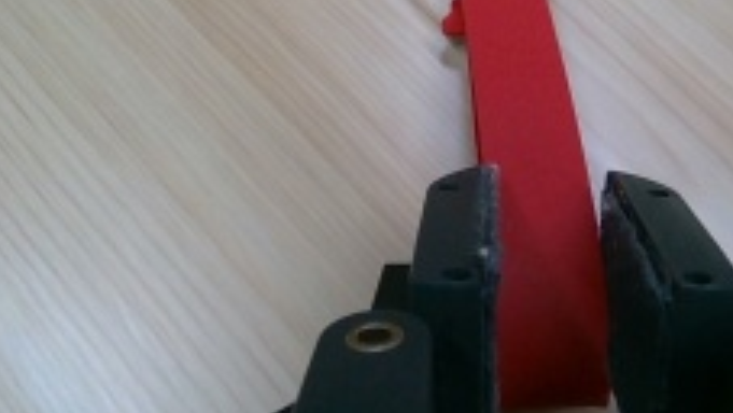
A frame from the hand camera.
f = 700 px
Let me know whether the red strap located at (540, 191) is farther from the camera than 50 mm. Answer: yes
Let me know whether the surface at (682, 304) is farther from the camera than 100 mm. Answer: no
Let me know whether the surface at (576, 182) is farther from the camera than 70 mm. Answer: yes
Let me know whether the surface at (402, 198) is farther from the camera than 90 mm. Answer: yes
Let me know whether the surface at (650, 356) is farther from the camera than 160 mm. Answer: no
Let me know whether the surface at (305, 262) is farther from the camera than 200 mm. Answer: no
